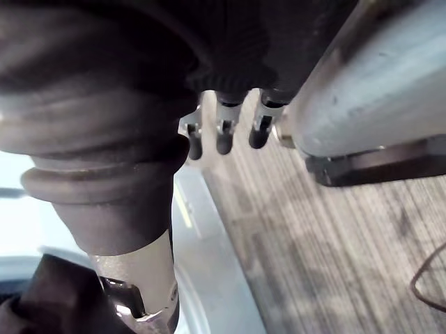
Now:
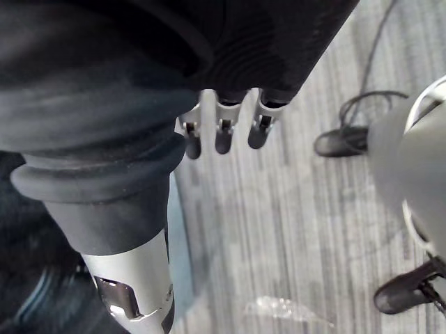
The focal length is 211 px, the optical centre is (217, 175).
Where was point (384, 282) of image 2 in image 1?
out of view
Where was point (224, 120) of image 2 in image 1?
on the gripper
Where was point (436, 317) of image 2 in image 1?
out of view
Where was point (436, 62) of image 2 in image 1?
out of view
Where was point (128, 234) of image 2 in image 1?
on the gripper
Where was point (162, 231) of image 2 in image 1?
on the gripper
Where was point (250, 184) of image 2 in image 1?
[336, 194]
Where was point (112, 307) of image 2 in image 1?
on the gripper
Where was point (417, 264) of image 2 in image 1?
out of view
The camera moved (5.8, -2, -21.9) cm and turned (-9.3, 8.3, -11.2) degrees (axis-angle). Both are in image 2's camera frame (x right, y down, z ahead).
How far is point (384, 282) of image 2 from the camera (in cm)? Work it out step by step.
In image 1: out of view, so can't triangulate
Depth ≈ 53.1 cm
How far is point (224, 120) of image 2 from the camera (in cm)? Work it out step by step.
In image 1: it moves with the camera, so can't triangulate
Depth ≈ 16.0 cm
